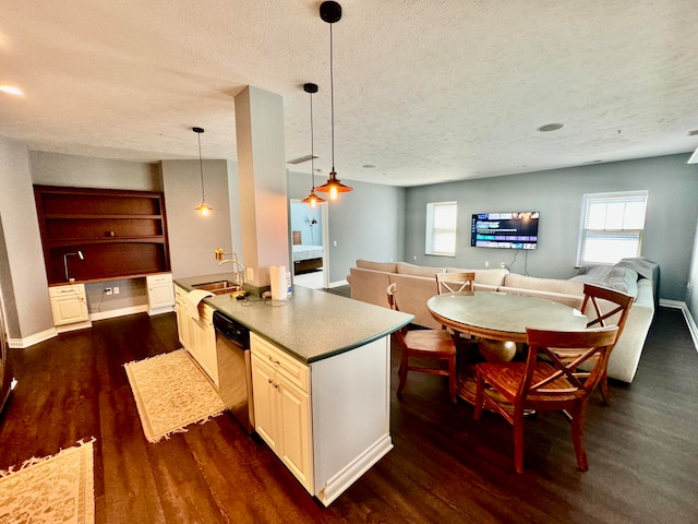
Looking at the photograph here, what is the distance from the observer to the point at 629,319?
245cm

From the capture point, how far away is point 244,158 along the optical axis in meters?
2.50

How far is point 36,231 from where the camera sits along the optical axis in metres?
3.78

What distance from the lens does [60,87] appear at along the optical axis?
2287 millimetres

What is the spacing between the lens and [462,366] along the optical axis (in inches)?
116

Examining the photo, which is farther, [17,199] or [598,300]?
[17,199]

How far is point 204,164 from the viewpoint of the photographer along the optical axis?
4.83 metres

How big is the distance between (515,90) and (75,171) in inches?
233

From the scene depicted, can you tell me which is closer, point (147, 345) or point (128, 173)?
point (147, 345)

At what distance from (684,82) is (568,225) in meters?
4.19

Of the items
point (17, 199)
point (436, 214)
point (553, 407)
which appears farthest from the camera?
point (436, 214)

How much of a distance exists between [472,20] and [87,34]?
2.25 meters

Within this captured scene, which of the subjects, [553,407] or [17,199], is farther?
[17,199]

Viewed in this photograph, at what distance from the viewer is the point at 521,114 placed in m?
2.92

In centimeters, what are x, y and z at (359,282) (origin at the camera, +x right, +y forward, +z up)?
(18, 475, -34)

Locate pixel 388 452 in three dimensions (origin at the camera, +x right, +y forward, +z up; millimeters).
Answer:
(266, 1875, -1272)

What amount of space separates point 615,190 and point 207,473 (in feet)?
24.4

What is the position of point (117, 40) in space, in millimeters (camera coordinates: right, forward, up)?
(-1426, 1727, 1359)

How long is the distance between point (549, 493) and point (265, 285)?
94.0 inches

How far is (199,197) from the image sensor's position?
4.87 metres

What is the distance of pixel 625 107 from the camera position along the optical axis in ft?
9.09

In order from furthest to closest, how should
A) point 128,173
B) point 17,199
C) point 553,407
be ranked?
point 128,173
point 17,199
point 553,407

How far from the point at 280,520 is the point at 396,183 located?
7490 millimetres
